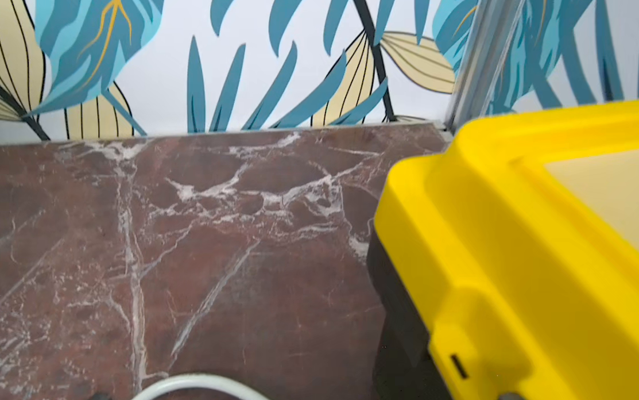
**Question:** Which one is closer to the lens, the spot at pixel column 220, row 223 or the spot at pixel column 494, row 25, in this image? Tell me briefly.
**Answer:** Pretty sure it's the spot at pixel column 220, row 223.

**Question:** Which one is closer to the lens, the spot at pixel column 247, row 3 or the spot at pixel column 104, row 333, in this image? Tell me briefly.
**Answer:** Pretty sure it's the spot at pixel column 104, row 333.

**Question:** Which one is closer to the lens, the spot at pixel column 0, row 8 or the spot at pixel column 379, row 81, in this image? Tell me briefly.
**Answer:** Pretty sure it's the spot at pixel column 0, row 8.

